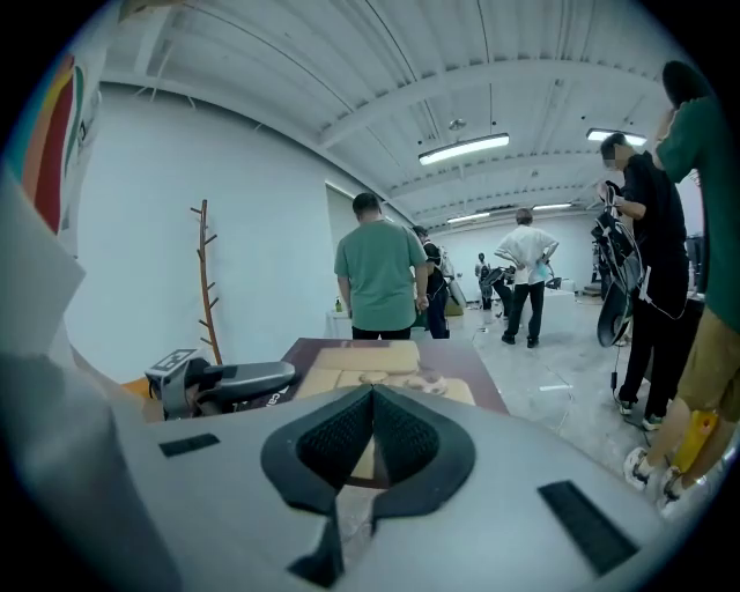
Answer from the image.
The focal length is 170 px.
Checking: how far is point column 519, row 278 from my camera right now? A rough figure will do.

1.8 meters

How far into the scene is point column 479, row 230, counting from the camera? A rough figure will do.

4.9 meters

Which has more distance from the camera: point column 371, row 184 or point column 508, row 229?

point column 508, row 229

